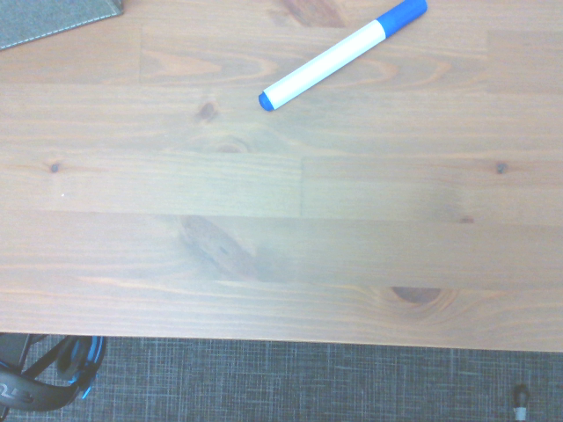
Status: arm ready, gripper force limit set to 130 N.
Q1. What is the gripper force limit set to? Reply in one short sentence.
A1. The gripper force limit is set to 130 N.

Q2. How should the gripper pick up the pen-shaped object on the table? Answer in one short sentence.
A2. Grip it gently across the middle of its barrel, with the jaws closing on its long sides.

Q3. For this photo, is the marker located at (x=338, y=54) or pixel (x=193, y=392) closer to the camera? Format: JSON
A3. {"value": "marker located at (x=338, y=54)"}

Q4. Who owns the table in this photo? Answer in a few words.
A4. Can't tell from the photo.

Q5. Checking: how far is pixel (x=69, y=182) from the marker located at (x=338, y=54) in inches? Format: JSON
A5. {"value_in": 8.3}

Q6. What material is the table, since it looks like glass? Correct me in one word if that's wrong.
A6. Wood

